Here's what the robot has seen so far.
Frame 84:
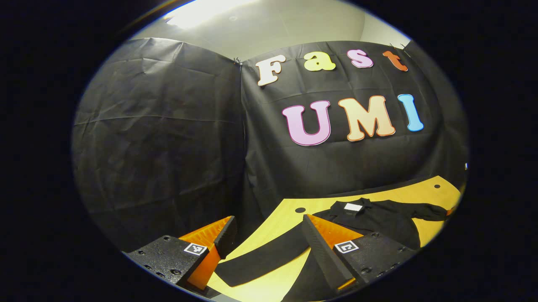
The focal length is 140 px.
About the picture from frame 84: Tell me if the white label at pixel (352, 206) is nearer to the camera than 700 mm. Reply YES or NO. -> YES
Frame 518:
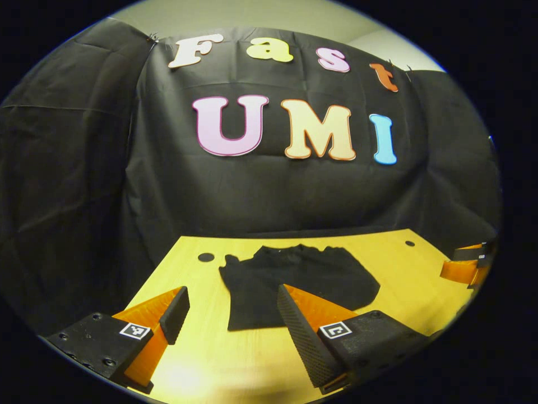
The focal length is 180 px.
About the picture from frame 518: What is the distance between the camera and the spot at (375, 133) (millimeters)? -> 707
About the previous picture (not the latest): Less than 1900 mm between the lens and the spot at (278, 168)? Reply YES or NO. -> YES
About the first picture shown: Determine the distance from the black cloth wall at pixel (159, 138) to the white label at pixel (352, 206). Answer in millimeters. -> 876
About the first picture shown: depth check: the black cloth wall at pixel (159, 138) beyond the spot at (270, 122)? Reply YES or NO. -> NO
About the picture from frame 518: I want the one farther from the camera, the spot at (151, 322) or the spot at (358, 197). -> spot at (358, 197)
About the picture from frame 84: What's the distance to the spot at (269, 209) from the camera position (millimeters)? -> 967
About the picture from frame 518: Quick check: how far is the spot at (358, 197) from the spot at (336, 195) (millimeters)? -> 119
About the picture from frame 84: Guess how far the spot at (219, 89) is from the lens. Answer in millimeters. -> 798
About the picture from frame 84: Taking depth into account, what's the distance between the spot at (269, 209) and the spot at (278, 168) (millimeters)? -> 407
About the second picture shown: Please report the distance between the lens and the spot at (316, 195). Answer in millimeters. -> 737
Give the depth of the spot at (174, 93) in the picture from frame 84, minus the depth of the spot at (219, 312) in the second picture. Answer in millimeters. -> 208
